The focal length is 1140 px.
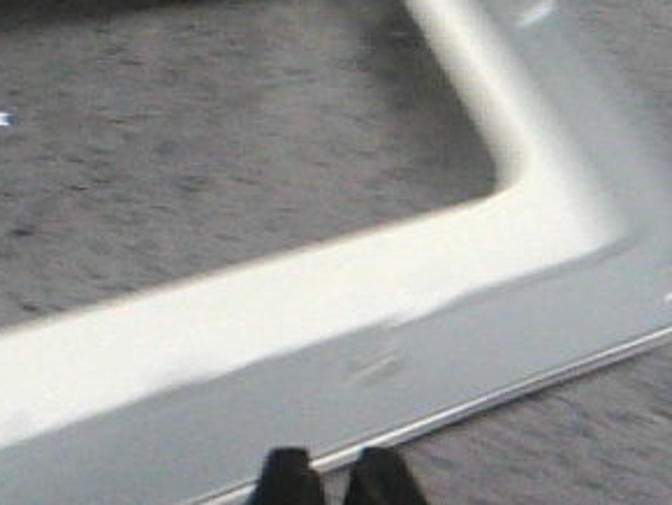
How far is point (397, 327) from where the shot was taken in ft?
0.72

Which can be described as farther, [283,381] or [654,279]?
[654,279]

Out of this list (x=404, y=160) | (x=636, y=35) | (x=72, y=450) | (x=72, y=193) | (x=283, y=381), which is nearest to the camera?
(x=72, y=450)

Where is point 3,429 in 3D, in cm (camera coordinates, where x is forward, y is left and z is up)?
(18.2, 5.2, -2.8)

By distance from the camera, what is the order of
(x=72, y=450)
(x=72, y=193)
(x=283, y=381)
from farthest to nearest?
1. (x=72, y=193)
2. (x=283, y=381)
3. (x=72, y=450)

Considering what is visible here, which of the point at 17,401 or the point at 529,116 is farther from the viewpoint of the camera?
the point at 529,116

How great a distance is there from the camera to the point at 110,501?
7.19 inches

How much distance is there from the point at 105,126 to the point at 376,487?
0.18 metres

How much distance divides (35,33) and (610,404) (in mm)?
163

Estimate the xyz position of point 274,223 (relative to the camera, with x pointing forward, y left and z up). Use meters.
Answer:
(0.268, 0.014, 0.007)

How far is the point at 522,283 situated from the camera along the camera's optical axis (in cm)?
23.5

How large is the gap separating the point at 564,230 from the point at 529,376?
0.04m

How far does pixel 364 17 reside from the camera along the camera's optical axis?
31.0 cm

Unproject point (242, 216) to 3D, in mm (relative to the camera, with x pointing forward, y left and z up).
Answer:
(266, 22, 8)

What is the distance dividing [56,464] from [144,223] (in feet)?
0.28

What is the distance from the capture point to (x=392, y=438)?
21.4 cm

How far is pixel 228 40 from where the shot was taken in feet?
0.97

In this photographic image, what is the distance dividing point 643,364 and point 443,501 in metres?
0.07

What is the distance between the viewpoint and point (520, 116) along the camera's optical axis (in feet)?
0.85

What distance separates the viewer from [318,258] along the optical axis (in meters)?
0.23

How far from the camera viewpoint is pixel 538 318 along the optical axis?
0.755 feet

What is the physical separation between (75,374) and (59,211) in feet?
0.22
